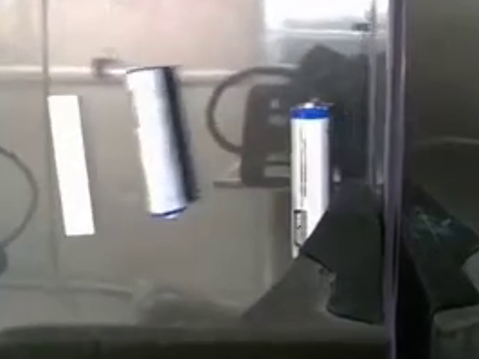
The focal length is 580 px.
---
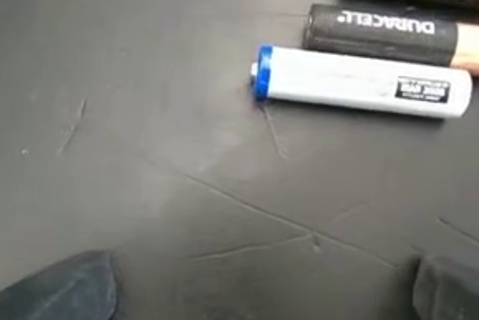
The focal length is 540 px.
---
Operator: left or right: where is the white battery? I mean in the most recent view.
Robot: Right.
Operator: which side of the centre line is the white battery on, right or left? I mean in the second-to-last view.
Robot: Left.
